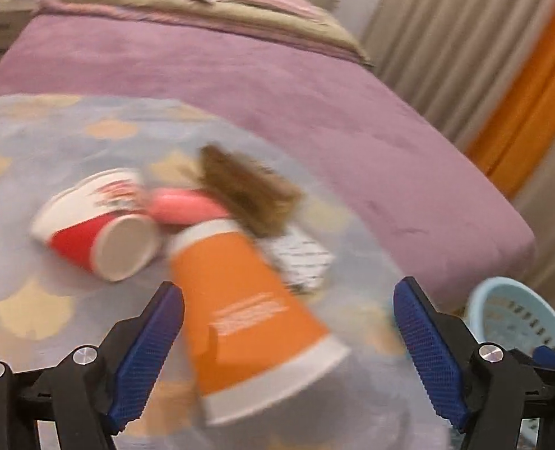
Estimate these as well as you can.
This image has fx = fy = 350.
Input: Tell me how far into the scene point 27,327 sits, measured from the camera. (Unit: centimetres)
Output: Roughly 16.5 cm.
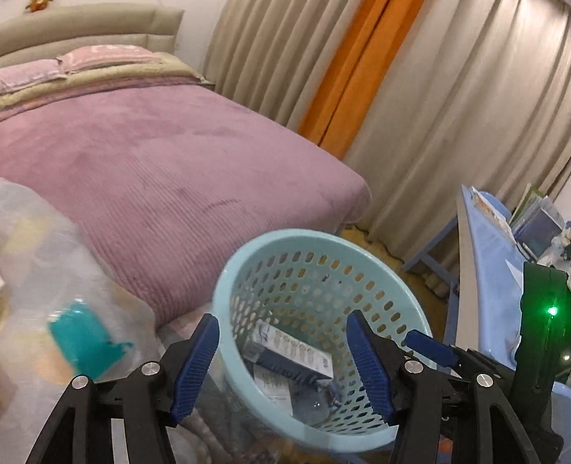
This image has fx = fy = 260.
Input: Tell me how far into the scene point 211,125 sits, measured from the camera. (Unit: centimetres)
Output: Roughly 95.3 cm.
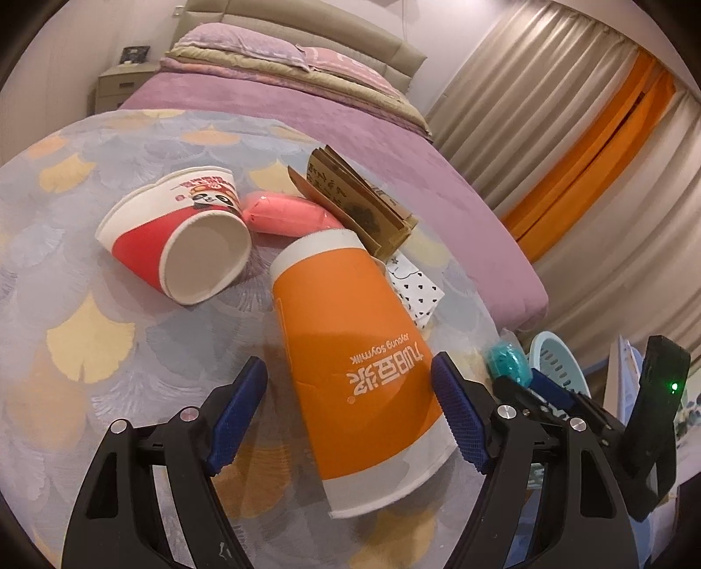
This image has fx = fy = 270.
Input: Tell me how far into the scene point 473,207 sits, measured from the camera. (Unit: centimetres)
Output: Roughly 109.3 cm.
